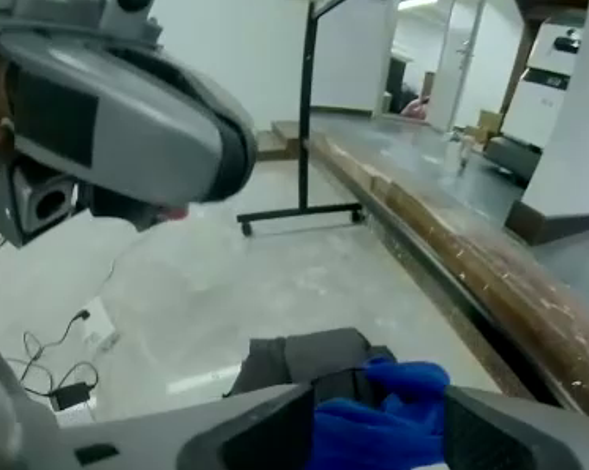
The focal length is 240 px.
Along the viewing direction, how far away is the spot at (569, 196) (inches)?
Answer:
16.0 in
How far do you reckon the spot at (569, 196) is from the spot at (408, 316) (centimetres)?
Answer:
64.7 cm
